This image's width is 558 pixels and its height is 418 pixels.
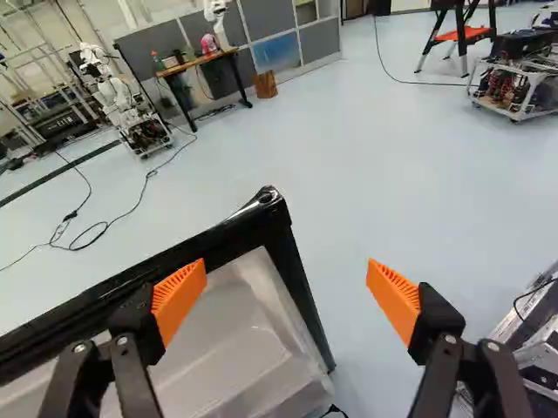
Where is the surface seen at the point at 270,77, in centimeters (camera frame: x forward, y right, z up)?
(299.7, -23.9, 201.3)

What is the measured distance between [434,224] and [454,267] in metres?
0.25

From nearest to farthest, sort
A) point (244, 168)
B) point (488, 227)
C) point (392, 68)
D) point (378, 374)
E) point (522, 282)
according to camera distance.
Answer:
1. point (378, 374)
2. point (522, 282)
3. point (488, 227)
4. point (244, 168)
5. point (392, 68)

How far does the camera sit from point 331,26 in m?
3.42

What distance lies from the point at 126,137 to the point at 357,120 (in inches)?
102.92

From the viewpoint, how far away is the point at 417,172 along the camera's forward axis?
136.8 cm

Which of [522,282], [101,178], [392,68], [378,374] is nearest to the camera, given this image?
[378,374]

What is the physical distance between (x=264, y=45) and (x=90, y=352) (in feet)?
13.22

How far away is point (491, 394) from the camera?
8.3cm

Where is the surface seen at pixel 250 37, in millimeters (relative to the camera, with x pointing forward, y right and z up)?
(2983, -530, 2600)

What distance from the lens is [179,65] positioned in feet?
8.45

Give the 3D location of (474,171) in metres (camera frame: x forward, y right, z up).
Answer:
(1.269, 1.157, 0.284)

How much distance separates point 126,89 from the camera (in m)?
2.12

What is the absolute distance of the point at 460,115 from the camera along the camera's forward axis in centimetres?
172.5

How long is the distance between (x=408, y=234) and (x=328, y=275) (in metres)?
0.47

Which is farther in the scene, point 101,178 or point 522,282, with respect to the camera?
point 101,178

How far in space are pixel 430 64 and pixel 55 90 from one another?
663.7cm

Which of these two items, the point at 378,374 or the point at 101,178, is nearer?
the point at 378,374

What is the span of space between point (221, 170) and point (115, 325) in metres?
1.98

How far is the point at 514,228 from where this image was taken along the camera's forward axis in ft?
3.14

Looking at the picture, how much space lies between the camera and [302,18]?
10.383 ft

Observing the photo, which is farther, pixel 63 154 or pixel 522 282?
pixel 63 154

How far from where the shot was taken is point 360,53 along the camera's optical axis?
12.525 feet
